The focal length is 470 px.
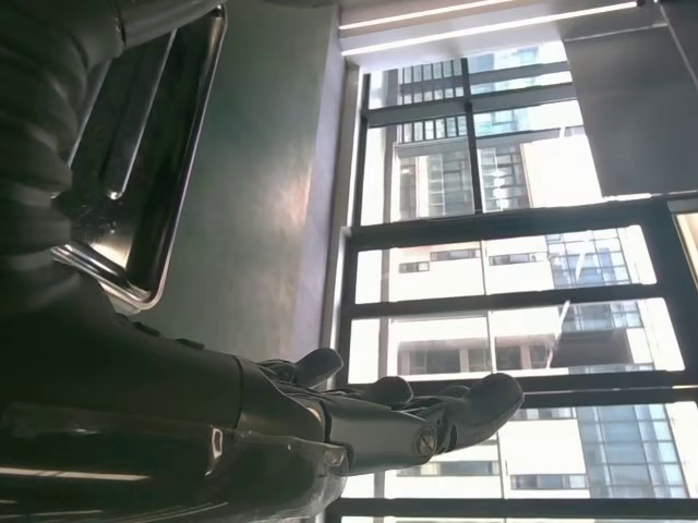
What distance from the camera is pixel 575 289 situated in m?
2.87

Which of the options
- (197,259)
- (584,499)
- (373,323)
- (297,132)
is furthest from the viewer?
(373,323)

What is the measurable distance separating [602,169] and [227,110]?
3.09 metres

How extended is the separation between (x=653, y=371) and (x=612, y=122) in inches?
69.13

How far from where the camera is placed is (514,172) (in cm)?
341.7

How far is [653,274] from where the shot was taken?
8.975 ft

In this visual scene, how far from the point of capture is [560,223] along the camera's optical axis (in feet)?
10.02

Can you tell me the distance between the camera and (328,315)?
3049 millimetres

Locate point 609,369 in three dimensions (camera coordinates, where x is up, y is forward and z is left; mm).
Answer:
(-636, 2602, -1524)

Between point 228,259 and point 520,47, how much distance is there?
3982 mm

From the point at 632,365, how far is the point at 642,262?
677mm

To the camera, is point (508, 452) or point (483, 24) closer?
point (508, 452)

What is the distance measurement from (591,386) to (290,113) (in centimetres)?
249.8

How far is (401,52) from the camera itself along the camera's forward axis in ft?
13.15

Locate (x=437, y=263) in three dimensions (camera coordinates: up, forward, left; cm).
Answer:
(-1.2, 325.5, -62.8)

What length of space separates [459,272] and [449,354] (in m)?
0.57

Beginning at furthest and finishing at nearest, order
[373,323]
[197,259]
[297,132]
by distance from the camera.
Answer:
[373,323] → [297,132] → [197,259]

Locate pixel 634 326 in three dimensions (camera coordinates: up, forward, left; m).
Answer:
(-0.390, 2.654, -1.711)

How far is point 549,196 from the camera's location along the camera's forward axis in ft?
10.59

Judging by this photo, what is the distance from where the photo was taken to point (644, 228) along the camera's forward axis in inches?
113.19

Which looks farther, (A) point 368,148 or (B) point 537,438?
(A) point 368,148

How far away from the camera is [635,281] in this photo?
9.040ft

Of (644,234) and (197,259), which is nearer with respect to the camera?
(197,259)
